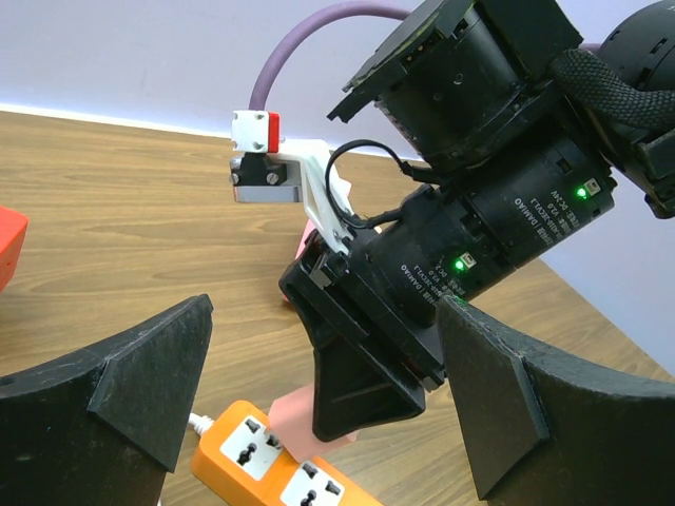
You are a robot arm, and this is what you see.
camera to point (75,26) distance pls The camera is 497 millimetres from point (75,26).
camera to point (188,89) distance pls The camera is 613 millimetres from point (188,89).
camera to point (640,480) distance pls The camera is 56 millimetres from point (640,480).
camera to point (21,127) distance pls The camera is 487 millimetres from point (21,127).
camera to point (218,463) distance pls The camera is 256 millimetres from point (218,463).
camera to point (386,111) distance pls The camera is 168 millimetres from point (386,111).
